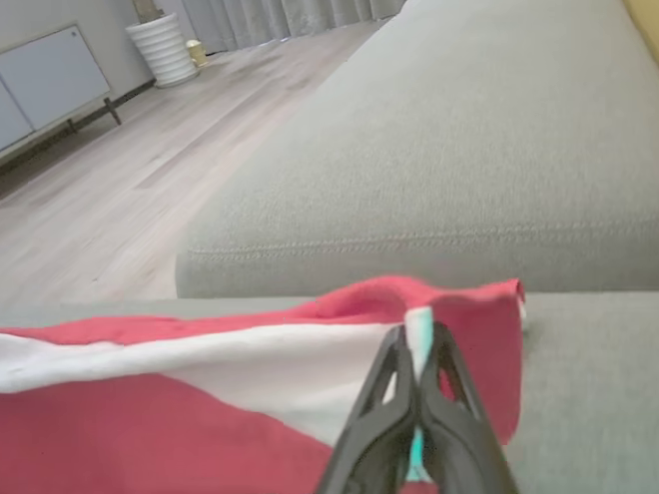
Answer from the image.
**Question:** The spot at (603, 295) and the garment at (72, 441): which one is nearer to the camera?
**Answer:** garment at (72, 441)

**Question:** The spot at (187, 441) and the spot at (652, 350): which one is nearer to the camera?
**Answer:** spot at (187, 441)

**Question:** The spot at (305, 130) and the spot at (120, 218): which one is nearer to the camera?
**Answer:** spot at (305, 130)

